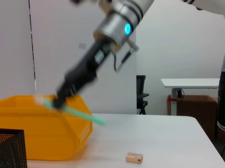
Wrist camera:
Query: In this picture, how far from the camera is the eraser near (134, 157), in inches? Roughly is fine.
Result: Approximately 17 inches
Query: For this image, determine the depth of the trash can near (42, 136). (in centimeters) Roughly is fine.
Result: Approximately 45 centimeters
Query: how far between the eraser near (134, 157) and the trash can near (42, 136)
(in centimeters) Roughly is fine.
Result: Approximately 20 centimeters
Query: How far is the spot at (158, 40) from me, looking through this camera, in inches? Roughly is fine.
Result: Approximately 99 inches
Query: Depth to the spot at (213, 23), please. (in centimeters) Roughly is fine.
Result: Approximately 244 centimeters
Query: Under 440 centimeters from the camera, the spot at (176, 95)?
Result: Yes
